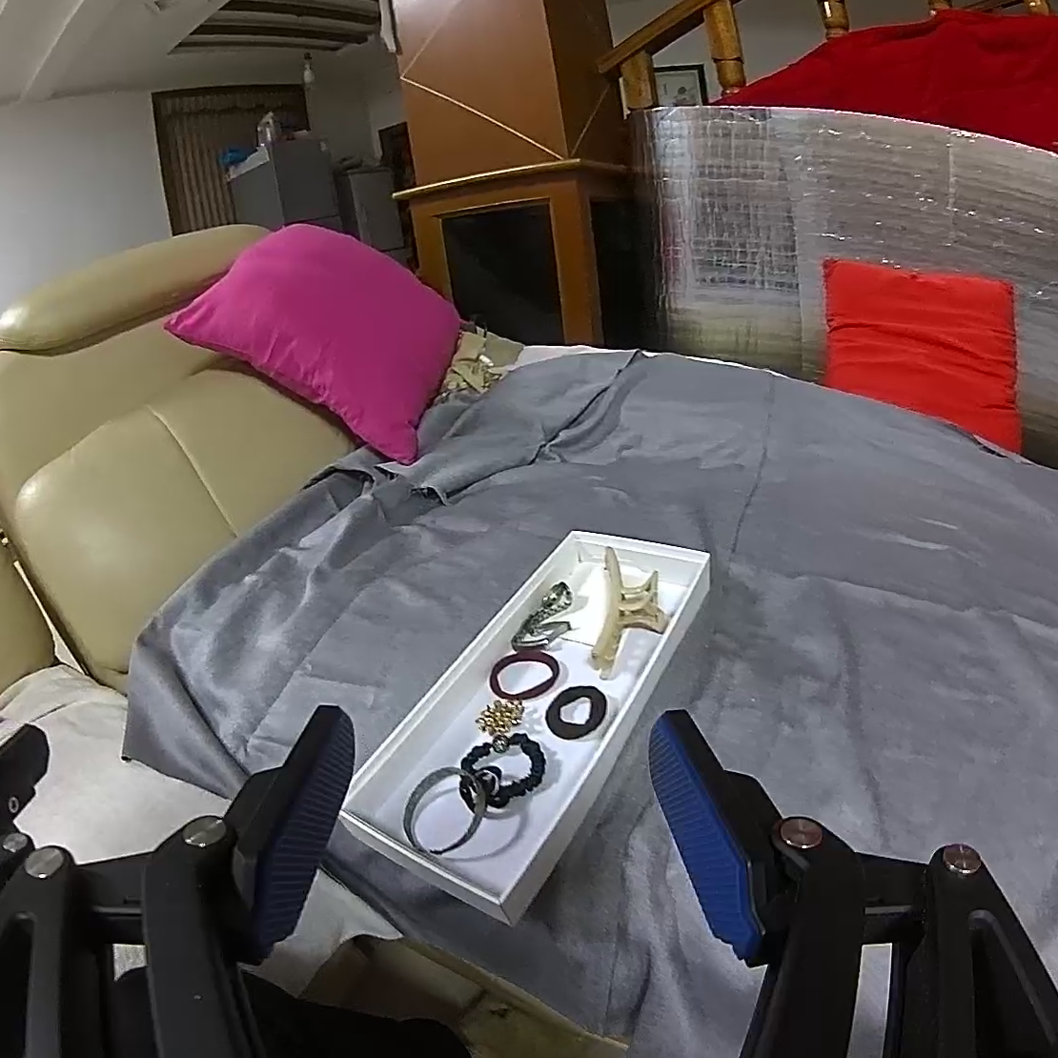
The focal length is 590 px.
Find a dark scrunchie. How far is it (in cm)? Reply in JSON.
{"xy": [574, 709], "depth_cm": 42.1}
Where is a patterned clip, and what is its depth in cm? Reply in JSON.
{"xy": [546, 612], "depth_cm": 51.0}
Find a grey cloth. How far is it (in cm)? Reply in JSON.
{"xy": [865, 602], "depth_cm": 46.0}
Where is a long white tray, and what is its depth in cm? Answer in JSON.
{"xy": [661, 654], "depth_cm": 40.9}
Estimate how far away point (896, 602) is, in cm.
45.0
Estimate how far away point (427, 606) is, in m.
0.564
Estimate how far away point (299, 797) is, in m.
0.086
